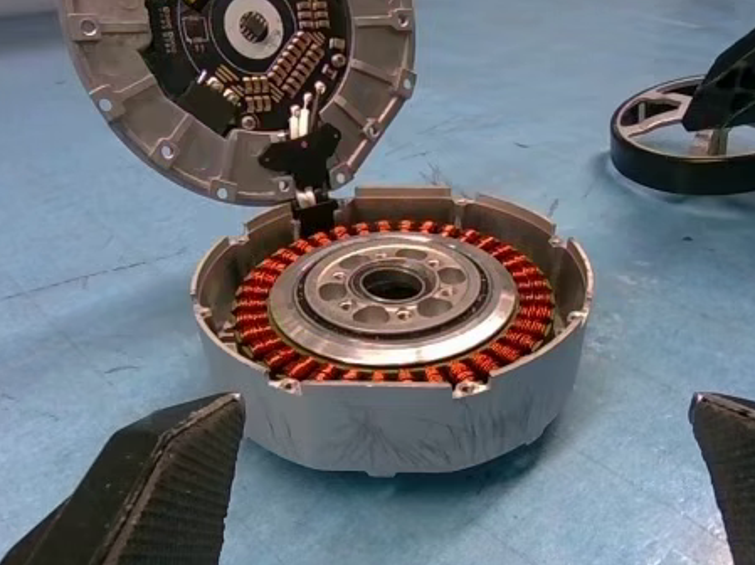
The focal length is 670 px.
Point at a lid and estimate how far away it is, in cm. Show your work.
Location: (216, 58)
Edge pixels: (81, 79), (414, 79)
Size in pixels = 414 - 81 = 333 px
True size ≈ 9.1 cm
Depth = focal length × true size / size in pixels = 670 × 9.1 / 333 = 18.3 cm
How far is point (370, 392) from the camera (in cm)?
12.8
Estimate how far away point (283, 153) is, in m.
0.188
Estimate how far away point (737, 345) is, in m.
0.197
